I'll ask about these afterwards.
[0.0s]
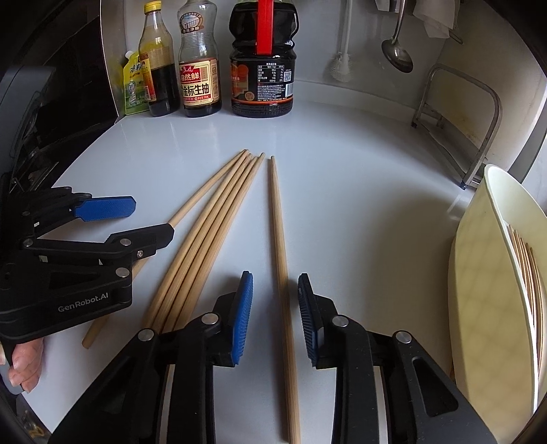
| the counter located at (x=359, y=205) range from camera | 17.8 cm. |
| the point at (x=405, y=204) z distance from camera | 18.4 cm. |
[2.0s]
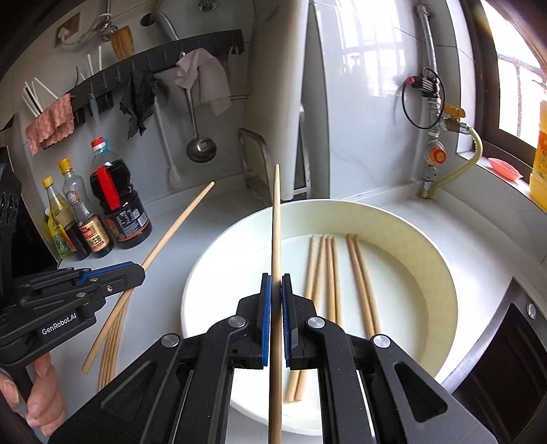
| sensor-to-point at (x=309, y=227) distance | 32.7 cm. |
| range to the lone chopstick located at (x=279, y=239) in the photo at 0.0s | 14.9 cm. |
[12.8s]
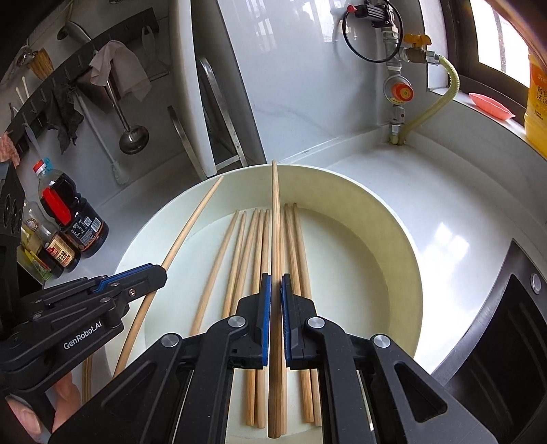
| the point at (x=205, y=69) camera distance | 20.2 cm. |
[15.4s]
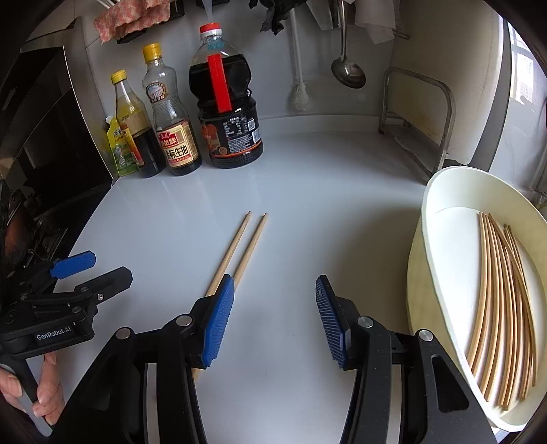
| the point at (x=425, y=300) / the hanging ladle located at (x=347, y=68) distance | 38.1 cm. |
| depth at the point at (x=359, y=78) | 28.2 cm. |
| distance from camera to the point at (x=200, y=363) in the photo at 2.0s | 5.3 cm. |
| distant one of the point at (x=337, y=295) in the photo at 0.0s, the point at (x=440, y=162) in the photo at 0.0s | The point at (x=440, y=162) in the photo at 0.0s. |
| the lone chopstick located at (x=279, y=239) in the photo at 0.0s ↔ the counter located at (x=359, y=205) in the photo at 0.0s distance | 8.4 cm. |
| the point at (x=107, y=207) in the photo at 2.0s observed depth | 34.9 cm. |
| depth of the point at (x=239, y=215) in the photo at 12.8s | 27.7 cm. |
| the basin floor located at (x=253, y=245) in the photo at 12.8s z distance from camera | 23.7 cm. |
